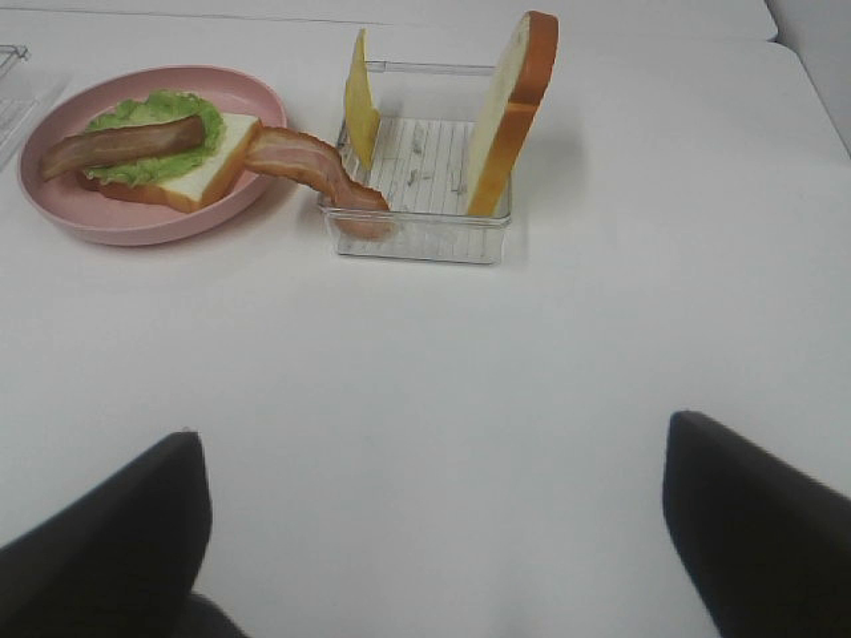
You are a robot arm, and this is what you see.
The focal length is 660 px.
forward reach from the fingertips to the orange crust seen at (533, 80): 32.2 cm
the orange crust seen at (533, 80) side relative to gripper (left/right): right
